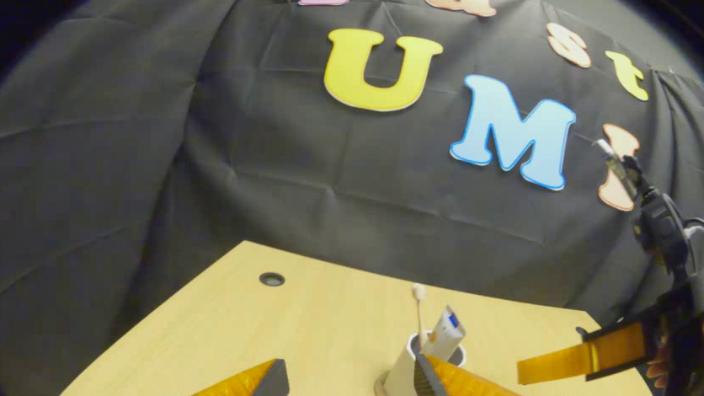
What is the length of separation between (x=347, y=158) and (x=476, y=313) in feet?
2.000

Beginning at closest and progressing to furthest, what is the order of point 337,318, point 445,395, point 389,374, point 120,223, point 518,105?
point 445,395 → point 389,374 → point 337,318 → point 120,223 → point 518,105

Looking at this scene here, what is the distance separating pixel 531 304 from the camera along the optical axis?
0.669 meters

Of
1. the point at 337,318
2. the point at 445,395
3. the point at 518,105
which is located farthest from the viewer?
the point at 518,105

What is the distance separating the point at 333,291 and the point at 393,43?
3.007ft

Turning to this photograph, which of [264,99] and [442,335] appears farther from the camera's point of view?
[264,99]

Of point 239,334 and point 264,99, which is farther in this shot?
point 264,99

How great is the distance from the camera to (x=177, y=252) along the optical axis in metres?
0.867

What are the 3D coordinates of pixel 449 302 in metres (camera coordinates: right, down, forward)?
(0.253, 0.297, 0.611)

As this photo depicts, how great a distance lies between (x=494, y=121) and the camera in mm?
744

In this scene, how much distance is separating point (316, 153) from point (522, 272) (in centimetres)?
78.6

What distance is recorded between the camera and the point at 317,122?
2.685ft

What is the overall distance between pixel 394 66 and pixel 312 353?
920mm

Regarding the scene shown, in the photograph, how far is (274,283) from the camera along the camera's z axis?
0.546 meters

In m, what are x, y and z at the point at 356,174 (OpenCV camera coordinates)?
(0.014, -0.079, 0.798)

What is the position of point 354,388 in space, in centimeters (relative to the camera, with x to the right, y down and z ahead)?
(0.3, 30.3, 29.2)

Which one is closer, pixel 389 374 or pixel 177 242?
pixel 389 374

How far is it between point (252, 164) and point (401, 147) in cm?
47.2

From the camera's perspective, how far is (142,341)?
0.875 feet

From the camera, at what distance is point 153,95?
661mm

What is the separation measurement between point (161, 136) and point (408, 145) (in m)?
0.827

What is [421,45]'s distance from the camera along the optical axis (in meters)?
0.788

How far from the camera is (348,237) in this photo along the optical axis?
791mm
